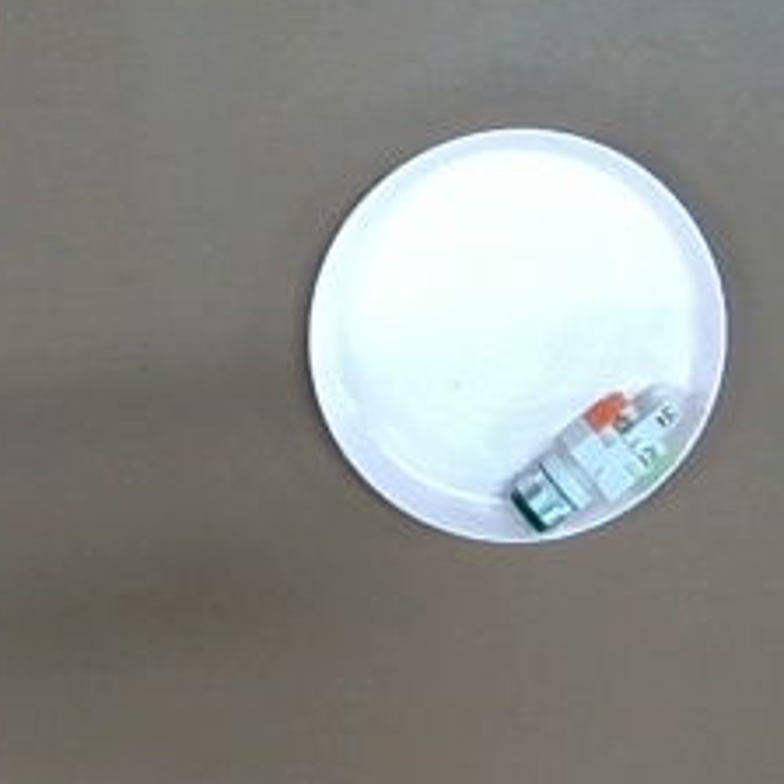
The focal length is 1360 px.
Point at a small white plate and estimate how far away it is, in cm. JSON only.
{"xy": [519, 278], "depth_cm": 60.9}
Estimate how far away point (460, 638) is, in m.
0.640
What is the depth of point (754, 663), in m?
0.638
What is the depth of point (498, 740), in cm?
64.9
